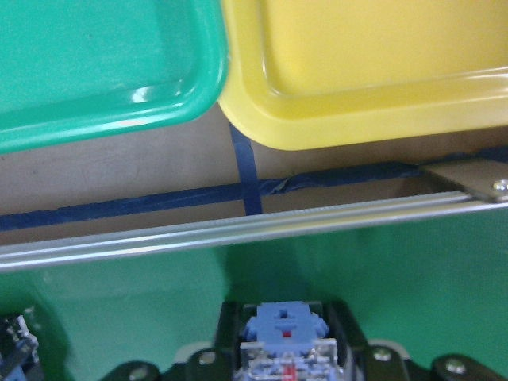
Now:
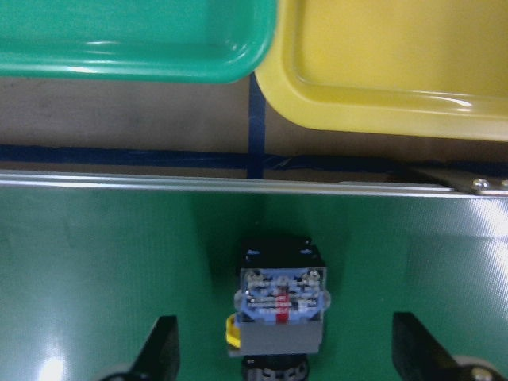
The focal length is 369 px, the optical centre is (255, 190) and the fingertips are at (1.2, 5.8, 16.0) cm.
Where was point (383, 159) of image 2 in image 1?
[395, 161]
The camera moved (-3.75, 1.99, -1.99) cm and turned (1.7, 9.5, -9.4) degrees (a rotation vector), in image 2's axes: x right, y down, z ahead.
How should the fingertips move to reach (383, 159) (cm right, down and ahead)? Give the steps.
In image 1: (395, 161)
Lens distortion: small
Corrected for the turn = (395, 161) rotated by (-1.7, -9.5, 9.4) degrees = (331, 190)
Shift in x = 331 - 383 = -52 px
Pixels from centre = 331 - 255 = 76 px
Depth = (focal length × move right - pixels from centre × move ahead) / shift = (369 × (-3.75) - 76 × (-1.99)) / (-52) = (-1383.75 - (-151.24)) / (-52) = -1232.51 / (-52) = 23.7 cm
Right of the camera = (x - centre x) × depth / focal length = (383 - 255) × 23.7 / 369 = 8.2 cm
Down from the camera = (y - centre y) × depth / focal length = (159 - 190) × 23.7 / 369 = -2.0 cm
Offset = (right, down, depth) - fingertips = (8.2, -2.0, 23.7) - (1.2, 5.8, 16.0) = (7.0, -7.8, 7.7) cm
Between the fingers? no
